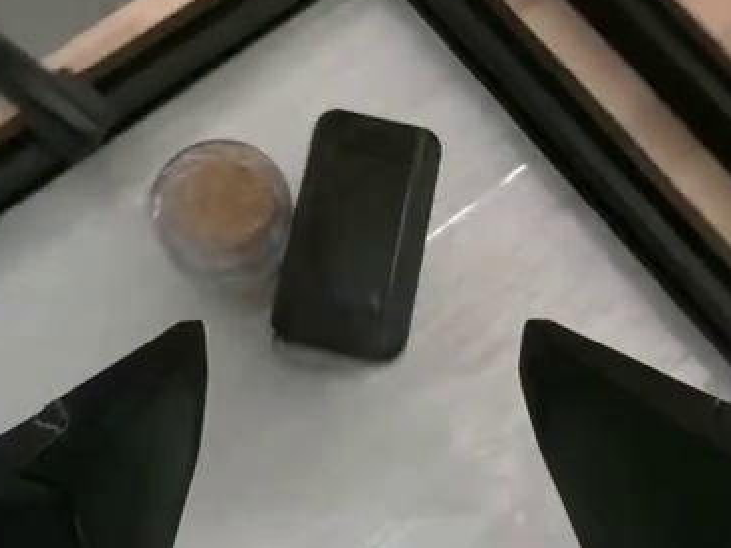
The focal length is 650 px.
As far as I can tell, the tan-topped jar seen at x=217, y=205 is 0.174 meters from the camera.
Comparing how far pixel x=728, y=489 and the dark block seen at x=358, y=233 are from the camera, the nearer is pixel x=728, y=489.
In camera coordinates, pixel x=676, y=356 has a depth of 0.240 meters.
Comparing how far pixel x=86, y=356 and pixel x=155, y=342 are from the camera, the nearer is pixel x=155, y=342.
Seen from the camera, pixel x=352, y=382 lies at a depth of 0.227 meters.
As the crow flies, the tan-topped jar seen at x=217, y=205 to the dark block seen at x=358, y=233 is 0.044 meters.
